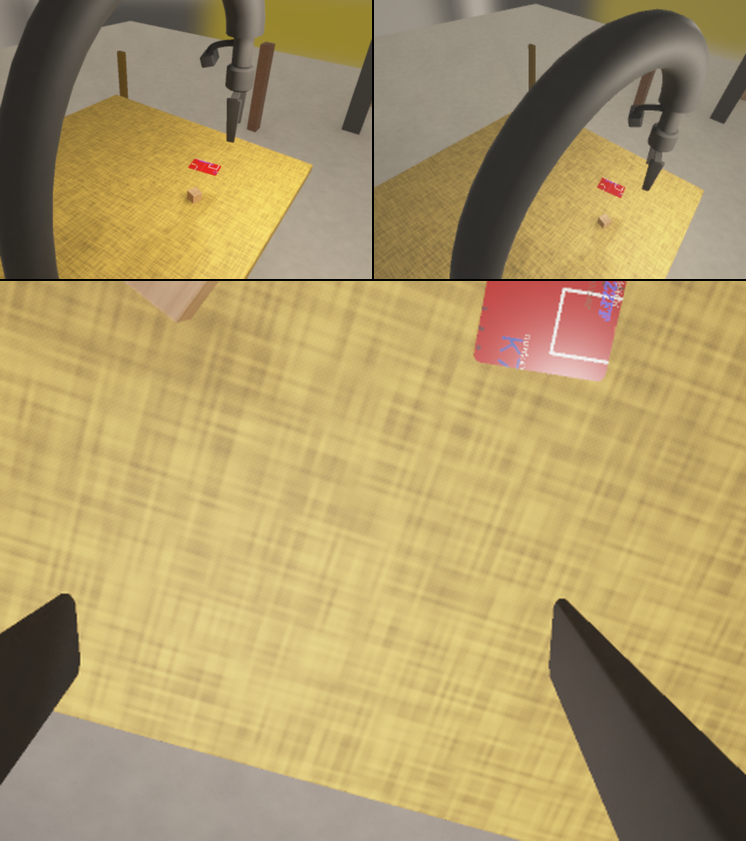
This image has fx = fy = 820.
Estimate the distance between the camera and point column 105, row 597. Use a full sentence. The camera depth at point column 105, row 597 is 35.6 centimetres.
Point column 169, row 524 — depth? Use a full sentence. Seen from the camera, point column 169, row 524 lies at a depth of 34.5 centimetres.
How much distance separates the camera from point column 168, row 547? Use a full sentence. The camera's distance to point column 168, row 547 comes out to 34.8 centimetres.
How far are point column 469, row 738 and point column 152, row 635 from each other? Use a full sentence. In the real scene, point column 469, row 738 and point column 152, row 635 are separated by 14.9 centimetres, point to point.
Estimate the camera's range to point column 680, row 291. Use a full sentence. As far as I can tell, point column 680, row 291 is 31.2 centimetres from the camera.
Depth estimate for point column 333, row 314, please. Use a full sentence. Point column 333, row 314 sits 31.6 centimetres from the camera.
